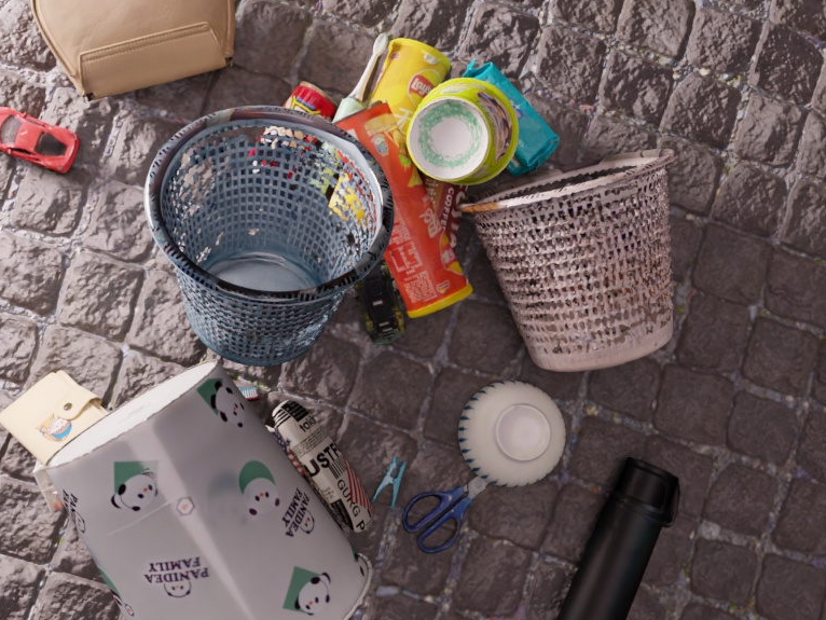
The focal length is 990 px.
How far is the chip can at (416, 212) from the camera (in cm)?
100.4
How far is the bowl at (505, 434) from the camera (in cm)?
106.1
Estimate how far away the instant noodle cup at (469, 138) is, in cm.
98.0
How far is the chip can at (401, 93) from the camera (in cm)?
107.6
